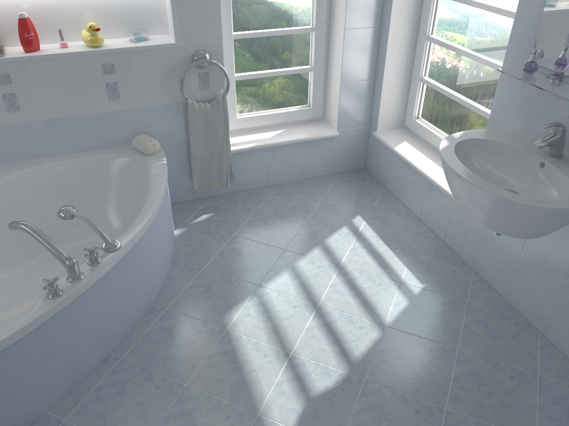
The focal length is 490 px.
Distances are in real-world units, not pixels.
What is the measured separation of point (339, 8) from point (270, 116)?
800 millimetres

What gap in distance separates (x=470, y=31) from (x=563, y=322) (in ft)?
5.08

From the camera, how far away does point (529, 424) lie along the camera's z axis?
1.90 m

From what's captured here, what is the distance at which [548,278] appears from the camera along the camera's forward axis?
2190 millimetres

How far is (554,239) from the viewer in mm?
2122

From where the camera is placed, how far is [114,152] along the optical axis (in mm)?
2819

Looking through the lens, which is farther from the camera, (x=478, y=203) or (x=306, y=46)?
(x=306, y=46)

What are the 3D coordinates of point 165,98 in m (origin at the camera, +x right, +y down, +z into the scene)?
(-0.68, -0.66, 2.82)

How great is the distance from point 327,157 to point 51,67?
1793mm

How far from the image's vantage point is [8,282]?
8.28ft

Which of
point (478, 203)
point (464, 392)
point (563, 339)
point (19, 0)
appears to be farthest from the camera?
point (19, 0)

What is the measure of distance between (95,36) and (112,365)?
165 cm

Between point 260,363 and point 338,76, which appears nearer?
point 260,363

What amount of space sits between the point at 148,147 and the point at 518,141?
1.87 m

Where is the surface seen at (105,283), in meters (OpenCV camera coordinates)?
(-0.74, 0.29, 2.04)

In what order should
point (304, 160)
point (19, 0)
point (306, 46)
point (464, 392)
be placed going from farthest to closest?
point (304, 160) > point (306, 46) > point (19, 0) > point (464, 392)

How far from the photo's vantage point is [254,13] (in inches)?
116

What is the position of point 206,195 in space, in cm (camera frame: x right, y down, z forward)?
(-51, -12, 326)

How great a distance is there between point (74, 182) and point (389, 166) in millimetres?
1956

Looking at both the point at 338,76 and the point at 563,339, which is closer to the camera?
the point at 563,339

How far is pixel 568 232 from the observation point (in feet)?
6.71

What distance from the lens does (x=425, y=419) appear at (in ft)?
6.30

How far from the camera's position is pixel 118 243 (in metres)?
2.08
